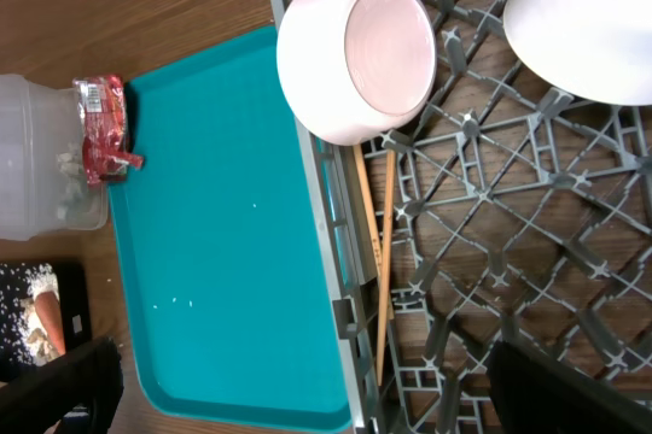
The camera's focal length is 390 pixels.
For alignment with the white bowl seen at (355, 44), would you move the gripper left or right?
right

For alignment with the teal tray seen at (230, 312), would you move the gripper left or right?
left

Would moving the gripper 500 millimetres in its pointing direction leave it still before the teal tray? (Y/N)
N

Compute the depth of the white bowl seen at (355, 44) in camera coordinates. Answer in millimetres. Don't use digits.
two hundred thirty-six millimetres

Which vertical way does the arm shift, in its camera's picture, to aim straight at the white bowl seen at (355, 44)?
up

